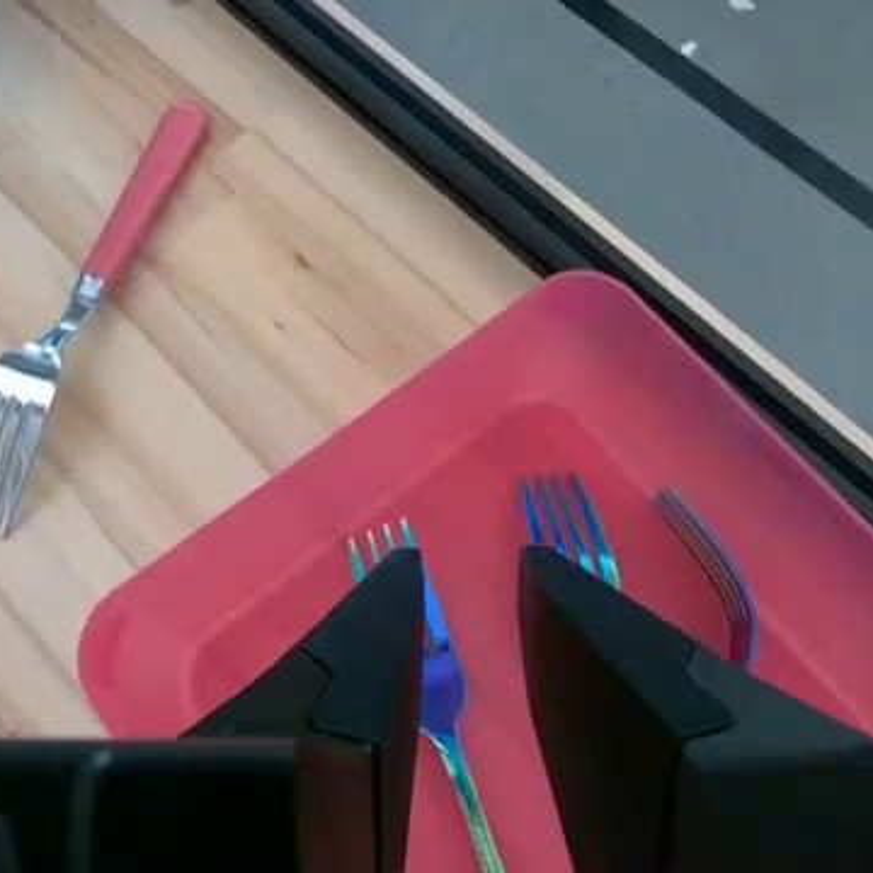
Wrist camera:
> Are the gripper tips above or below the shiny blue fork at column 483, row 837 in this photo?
The gripper tips appear above the shiny blue fork at column 483, row 837 in the photo.
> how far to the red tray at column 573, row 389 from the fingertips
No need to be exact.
About 19 cm straight-line.
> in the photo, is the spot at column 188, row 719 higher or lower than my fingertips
The spot at column 188, row 719 is lower in the photo.
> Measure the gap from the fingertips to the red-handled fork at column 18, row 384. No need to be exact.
Close to 21 cm.
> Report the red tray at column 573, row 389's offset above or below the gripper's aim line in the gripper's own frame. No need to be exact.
The TCP, moving up or down in the end effector's frame to center on the red tray at column 573, row 389, needs to go 3 cm down.
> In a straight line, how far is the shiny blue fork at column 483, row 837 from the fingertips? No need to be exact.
The fingertips are 16 cm from the shiny blue fork at column 483, row 837.
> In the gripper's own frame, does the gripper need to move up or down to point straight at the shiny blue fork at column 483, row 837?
In the tool frame, the vertical direction toward the shiny blue fork at column 483, row 837 is down.
